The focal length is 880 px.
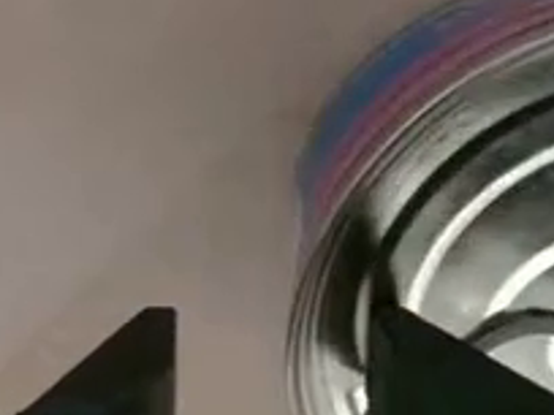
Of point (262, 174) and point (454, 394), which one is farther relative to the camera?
point (262, 174)

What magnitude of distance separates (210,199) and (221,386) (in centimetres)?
3.4

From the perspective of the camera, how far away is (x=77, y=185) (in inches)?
5.24

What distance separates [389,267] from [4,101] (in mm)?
63

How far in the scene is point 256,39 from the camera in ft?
0.416

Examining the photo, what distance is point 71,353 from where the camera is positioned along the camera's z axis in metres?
0.144

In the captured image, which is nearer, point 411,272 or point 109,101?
point 411,272

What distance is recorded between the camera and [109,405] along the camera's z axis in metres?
0.075

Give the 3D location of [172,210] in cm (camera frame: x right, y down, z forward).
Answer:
(-1.7, 0.0, 13.6)

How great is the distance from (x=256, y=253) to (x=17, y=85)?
45 millimetres

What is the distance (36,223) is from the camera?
0.135 m

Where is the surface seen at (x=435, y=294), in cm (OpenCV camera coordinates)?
(1.8, 1.0, 10.4)

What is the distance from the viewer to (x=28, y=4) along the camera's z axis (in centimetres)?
12.2

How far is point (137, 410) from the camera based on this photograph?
7.6 centimetres

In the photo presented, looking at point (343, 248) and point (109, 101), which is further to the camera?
point (109, 101)

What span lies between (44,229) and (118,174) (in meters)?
0.015

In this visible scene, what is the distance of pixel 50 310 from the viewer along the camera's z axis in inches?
5.56
